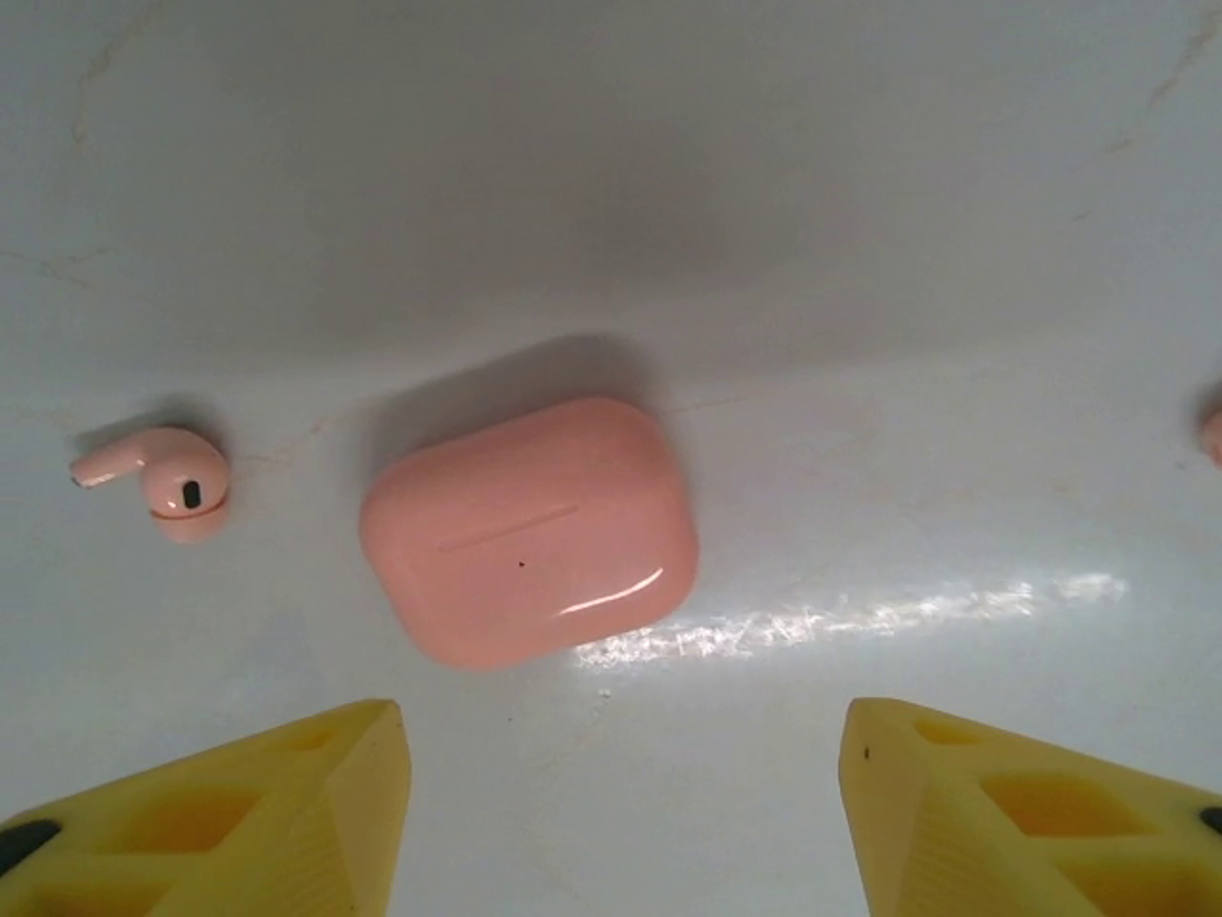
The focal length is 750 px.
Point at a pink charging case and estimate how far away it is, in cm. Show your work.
Location: (531, 535)
Edge pixels: (383, 583), (683, 489)
Size in pixels = √((683 − 383)² + (583 − 489)²) = 314 px
Actual size ≈ 5.8 cm
Distance = focal length × actual size / size in pixels = 750 × 5.8 / 314 = 13.9 cm
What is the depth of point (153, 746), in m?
0.176
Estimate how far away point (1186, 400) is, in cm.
13.8
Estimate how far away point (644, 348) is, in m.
0.140
